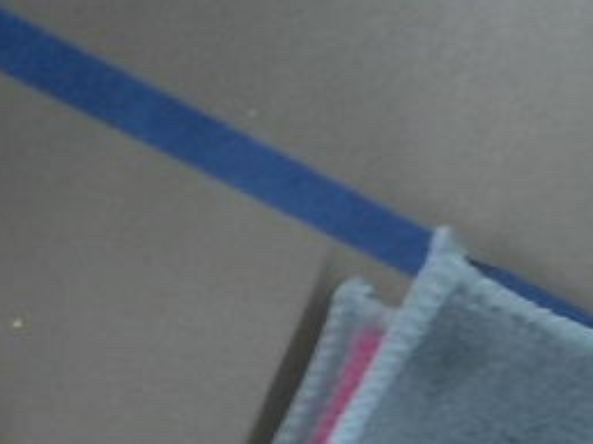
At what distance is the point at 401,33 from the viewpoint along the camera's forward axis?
0.212m

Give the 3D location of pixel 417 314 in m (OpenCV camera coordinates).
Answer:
(0.024, 0.018, 0.211)

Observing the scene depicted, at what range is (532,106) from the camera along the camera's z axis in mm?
221

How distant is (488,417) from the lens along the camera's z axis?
8.51 inches

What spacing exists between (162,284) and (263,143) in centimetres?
3.3

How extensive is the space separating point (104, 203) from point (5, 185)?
17 mm

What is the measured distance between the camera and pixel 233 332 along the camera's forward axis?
0.204m

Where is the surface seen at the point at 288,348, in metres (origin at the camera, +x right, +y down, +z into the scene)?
(-0.001, 0.024, 0.208)

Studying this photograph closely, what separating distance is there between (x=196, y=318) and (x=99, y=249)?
0.072ft

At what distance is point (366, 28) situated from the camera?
0.210 metres

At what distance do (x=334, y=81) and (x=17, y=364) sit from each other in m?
0.079

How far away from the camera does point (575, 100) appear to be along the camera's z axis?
8.84 inches

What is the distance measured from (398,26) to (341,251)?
0.047 m

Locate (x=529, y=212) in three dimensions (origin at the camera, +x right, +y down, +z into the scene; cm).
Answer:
(4.9, -0.2, 22.2)

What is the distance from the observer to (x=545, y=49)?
22.2 cm

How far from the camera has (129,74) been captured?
0.196 m

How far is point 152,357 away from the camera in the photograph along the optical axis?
200 mm

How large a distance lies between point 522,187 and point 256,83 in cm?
6.1
